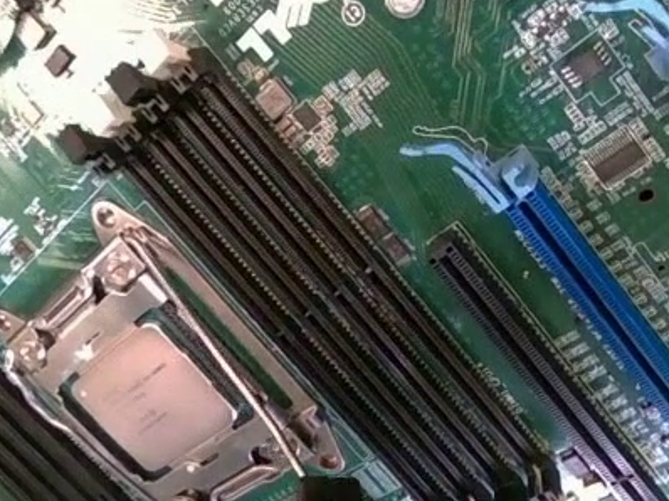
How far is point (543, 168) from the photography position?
0.505ft

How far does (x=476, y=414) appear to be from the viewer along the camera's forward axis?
0.17 metres

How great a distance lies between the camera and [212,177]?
17.0 centimetres

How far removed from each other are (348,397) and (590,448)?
0.203 feet

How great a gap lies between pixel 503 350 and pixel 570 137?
0.165 ft

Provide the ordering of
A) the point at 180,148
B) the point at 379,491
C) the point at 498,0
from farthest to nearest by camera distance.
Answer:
the point at 379,491 → the point at 180,148 → the point at 498,0

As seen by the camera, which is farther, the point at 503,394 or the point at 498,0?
the point at 503,394

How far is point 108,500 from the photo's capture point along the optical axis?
0.704 feet

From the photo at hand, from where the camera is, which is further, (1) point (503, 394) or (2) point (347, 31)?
(1) point (503, 394)

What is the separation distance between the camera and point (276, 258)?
0.17 m

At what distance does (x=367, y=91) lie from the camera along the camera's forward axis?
0.509 ft

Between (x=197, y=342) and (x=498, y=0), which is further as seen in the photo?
(x=197, y=342)

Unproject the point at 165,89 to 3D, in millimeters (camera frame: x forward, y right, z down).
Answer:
(151, -38, -36)

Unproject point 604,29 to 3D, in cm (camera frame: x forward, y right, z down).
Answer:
(14.2, 5.4, -4.4)

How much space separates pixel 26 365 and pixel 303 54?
129 mm

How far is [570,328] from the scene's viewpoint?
0.544 feet

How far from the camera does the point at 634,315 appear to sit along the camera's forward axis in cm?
15.3

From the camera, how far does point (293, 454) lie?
187mm

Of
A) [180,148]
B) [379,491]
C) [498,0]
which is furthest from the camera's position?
[379,491]

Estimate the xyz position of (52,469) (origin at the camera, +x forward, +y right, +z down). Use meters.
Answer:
(0.214, -0.097, 0.075)

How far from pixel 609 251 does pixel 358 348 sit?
0.212 feet

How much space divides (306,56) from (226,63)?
20 mm
